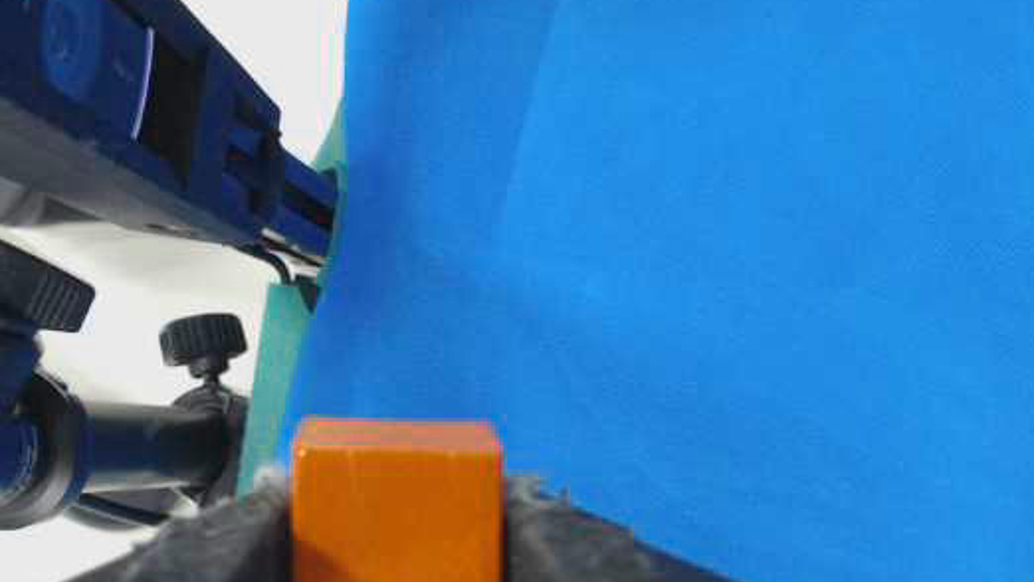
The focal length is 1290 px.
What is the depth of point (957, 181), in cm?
34.9
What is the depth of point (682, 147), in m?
0.366
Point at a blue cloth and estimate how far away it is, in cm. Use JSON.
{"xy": [729, 270], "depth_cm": 36.3}
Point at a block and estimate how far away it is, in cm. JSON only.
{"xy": [395, 533], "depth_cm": 14.2}
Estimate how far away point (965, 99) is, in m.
0.348
